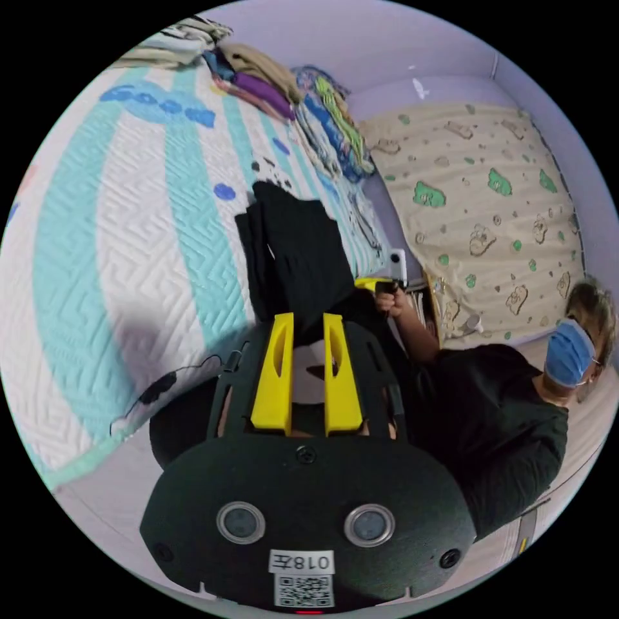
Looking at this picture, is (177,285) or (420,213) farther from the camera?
(420,213)

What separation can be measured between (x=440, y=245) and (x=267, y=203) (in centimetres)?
149.8

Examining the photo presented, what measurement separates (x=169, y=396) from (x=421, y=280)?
57.80 inches

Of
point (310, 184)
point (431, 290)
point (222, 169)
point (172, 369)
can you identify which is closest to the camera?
point (172, 369)

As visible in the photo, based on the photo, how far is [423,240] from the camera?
4.042 feet

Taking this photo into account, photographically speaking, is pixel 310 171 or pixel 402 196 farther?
pixel 402 196

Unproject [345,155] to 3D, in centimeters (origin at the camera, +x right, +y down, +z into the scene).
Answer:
(22.0, -103.1, 89.7)

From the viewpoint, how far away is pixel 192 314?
6.45 inches

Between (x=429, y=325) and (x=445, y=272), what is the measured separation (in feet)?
1.64

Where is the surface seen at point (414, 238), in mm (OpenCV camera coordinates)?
(839, -619, 1256)

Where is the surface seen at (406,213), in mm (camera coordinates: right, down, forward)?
(764, -809, 1208)

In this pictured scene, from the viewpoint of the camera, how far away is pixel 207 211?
188mm

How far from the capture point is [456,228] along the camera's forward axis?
106.5 centimetres

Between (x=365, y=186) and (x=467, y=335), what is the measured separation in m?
1.63

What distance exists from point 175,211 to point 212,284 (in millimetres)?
97

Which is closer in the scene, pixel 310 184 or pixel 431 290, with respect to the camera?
pixel 310 184

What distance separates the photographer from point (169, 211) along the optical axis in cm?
14.1

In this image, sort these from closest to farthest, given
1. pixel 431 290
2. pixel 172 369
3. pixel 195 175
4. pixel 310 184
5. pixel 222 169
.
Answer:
pixel 172 369, pixel 195 175, pixel 222 169, pixel 310 184, pixel 431 290

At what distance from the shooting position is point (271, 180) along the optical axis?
13.13 inches

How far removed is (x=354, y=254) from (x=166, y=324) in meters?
0.73

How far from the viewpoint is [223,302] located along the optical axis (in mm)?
199

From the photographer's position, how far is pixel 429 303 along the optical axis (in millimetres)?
1106

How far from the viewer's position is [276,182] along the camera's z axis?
0.35 m
